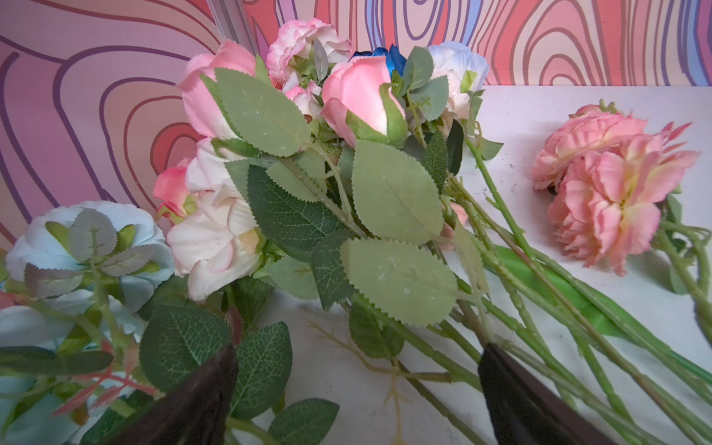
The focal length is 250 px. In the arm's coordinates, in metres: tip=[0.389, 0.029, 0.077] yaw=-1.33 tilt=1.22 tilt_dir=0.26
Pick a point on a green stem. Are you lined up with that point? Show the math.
Green stem: at (293, 167)
Going straight down, the gripper lands at: (364, 397)
Error right in the image ≈ -0.034 m
Error up in the image ≈ 0.090 m
Image right, in the arm's axes = (cos(yaw), sin(yaw)) = (cos(-1.33), sin(-1.33)) = (0.238, -0.971)
Image up, in the arm's axes = (-sin(yaw), cos(yaw)) = (0.971, 0.238)
Move = error right * image right + error up * image up = -0.034 * (0.238, -0.971) + 0.090 * (0.971, 0.238) = (0.079, 0.054) m
Target = tip + move = (0.389, 0.029) + (0.079, 0.054) = (0.468, 0.083) m
Length of the move = sqrt(0.079^2 + 0.054^2) = 0.096 m
Lined up (within 0.02 m)? 0.096 >= 0.02, so no
